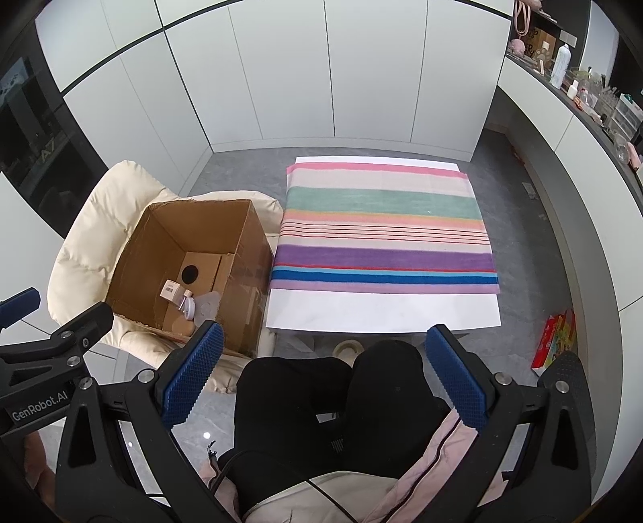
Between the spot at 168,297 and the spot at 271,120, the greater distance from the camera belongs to the spot at 271,120.
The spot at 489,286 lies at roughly 504 millimetres from the camera.
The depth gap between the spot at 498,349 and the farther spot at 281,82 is 285 millimetres.
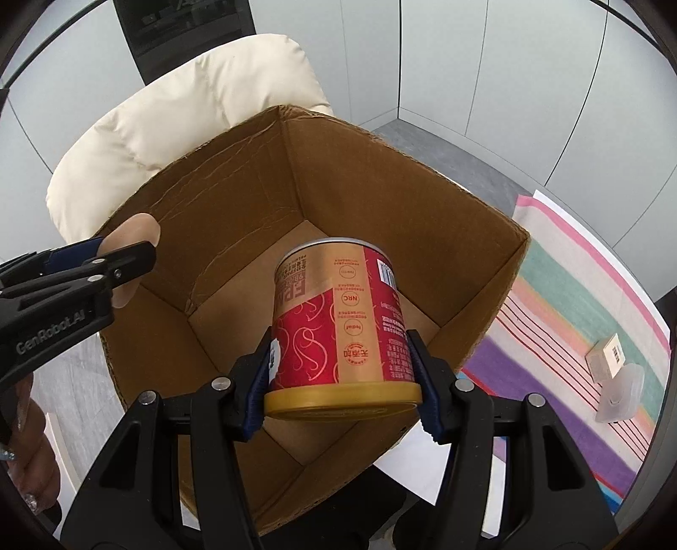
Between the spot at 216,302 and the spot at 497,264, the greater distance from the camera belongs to the spot at 216,302.
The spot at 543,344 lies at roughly 262 millimetres from the camera.
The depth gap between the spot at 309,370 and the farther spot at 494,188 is 929 millimetres.
